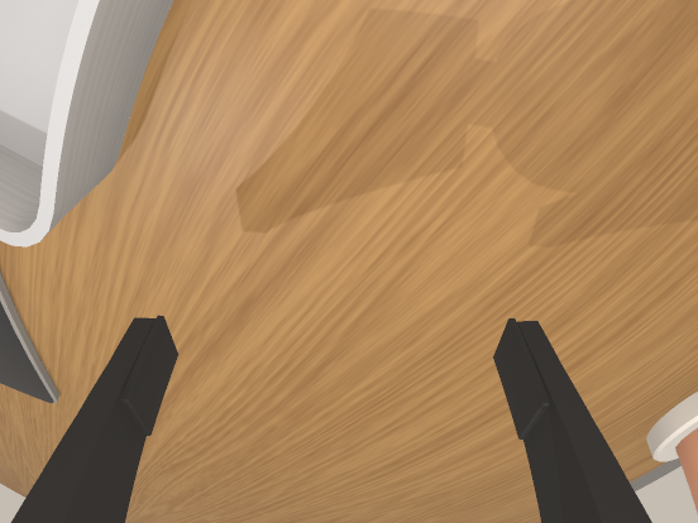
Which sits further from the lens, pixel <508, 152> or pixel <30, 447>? pixel <30, 447>
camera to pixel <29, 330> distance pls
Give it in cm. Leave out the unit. 18
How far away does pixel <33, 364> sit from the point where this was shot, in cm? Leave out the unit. 18
